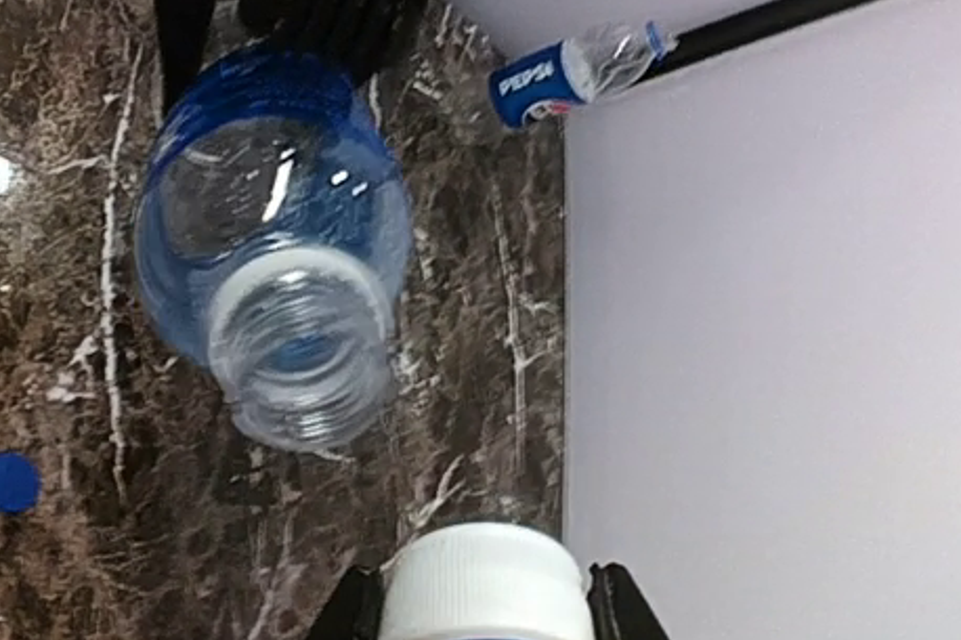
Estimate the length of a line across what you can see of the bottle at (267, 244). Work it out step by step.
Actual size ≈ 5.8 cm
Edges: (137, 227), (405, 263)
Size in the image = √((405 - 137)² + (263 - 227)²) = 270 px
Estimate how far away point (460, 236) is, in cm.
66.1
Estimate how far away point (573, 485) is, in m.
0.728
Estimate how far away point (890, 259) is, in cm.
61.6
